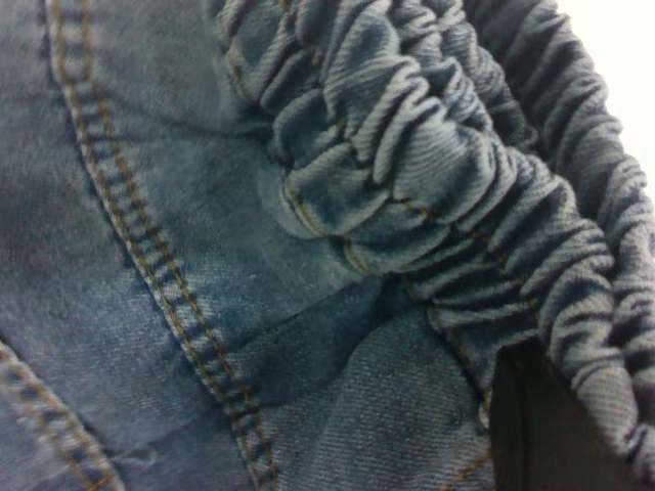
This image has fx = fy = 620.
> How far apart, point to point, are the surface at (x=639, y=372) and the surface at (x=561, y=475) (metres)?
0.036m
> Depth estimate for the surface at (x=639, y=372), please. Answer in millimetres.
109mm
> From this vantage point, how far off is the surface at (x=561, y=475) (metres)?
0.082m
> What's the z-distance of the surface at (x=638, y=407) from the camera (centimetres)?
10.0cm
